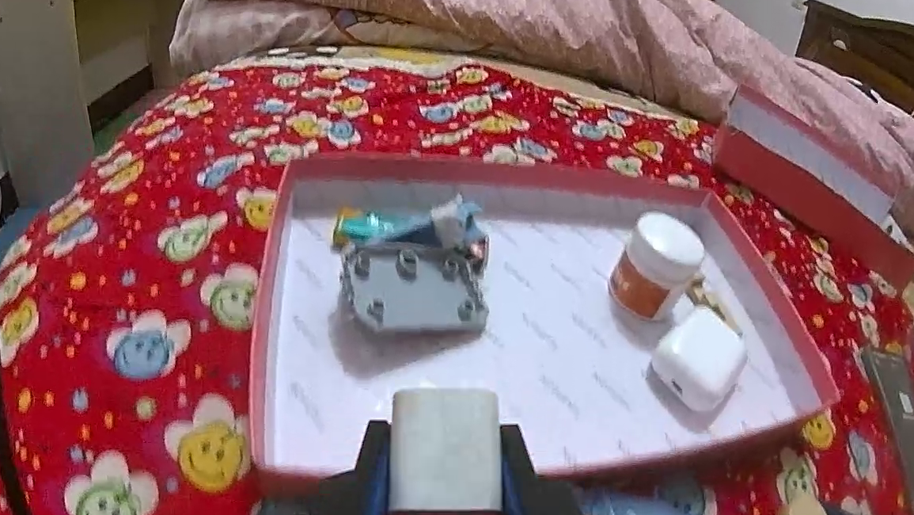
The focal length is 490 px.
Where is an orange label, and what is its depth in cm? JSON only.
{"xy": [640, 291], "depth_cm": 23.3}
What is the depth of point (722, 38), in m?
0.644
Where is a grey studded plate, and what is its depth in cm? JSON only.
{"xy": [415, 299], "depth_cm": 21.5}
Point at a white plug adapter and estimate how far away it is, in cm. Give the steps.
Position in the image: (447, 433)
Edges: (390, 450), (500, 450)
Span in pixels = 500 - 390 = 110 px
Real span ≈ 2.4 cm
Distance = focal length × real span / span in pixels = 490 × 2.4 / 110 = 10.7 cm
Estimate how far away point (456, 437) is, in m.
0.104
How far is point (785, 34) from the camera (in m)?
1.731
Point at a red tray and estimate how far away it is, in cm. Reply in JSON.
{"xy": [265, 326], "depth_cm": 18.0}
